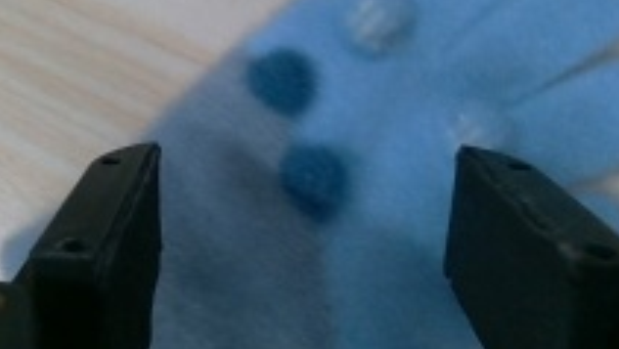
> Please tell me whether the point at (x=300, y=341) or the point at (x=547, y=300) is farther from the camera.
the point at (x=300, y=341)
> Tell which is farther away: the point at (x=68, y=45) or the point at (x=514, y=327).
the point at (x=68, y=45)
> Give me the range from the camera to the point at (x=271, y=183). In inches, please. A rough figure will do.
about 5 inches
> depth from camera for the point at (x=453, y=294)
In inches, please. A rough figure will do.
about 5 inches
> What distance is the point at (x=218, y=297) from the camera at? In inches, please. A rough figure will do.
about 5 inches
